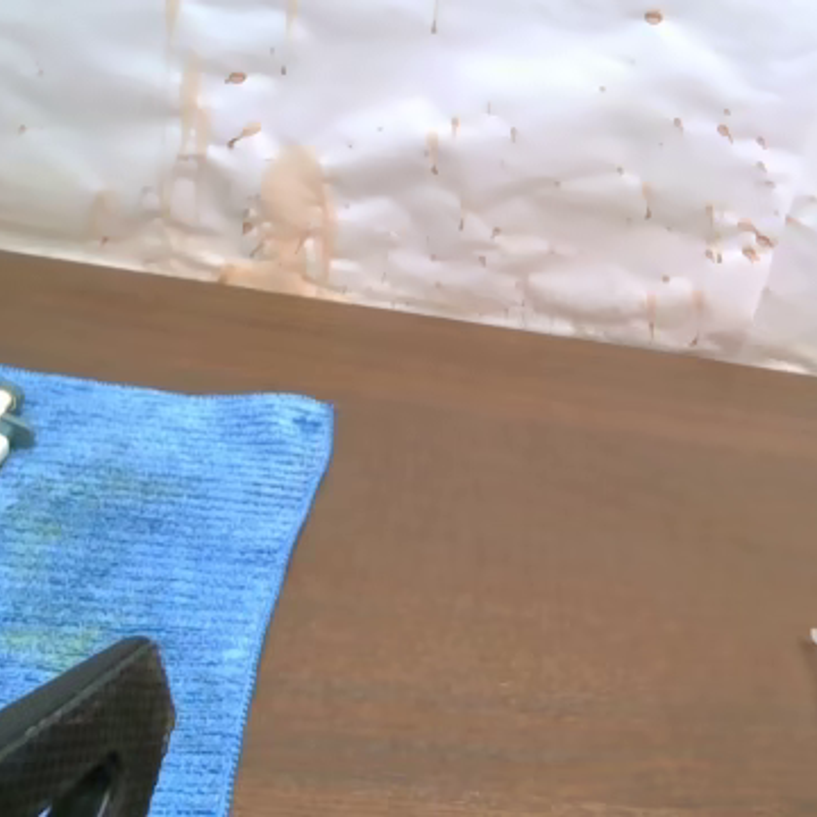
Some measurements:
(1) Is the separation between the blue cloth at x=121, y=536 and the tool tip below 13 cm? (Y/N)
Solution: N
